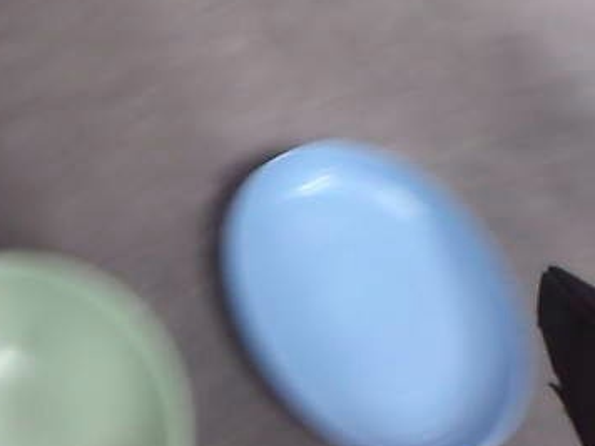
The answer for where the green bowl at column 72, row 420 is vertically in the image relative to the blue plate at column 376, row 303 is down.
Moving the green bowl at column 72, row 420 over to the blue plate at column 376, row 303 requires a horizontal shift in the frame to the right.
